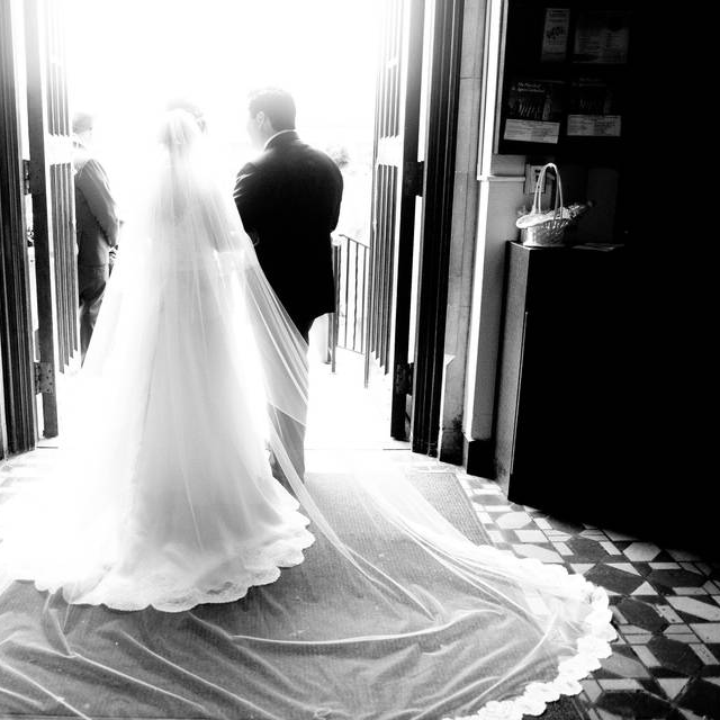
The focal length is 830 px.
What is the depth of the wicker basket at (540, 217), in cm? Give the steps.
Edge pixels: (557, 165), (522, 243)
Real size ≈ 34.7 cm
Size in pixels = √((557 − 522)² + (243 − 165)²) = 85 px
Distance from the camera = focal length × real size / size in pixels = 830 × 34.7 / 85 = 338.8 cm
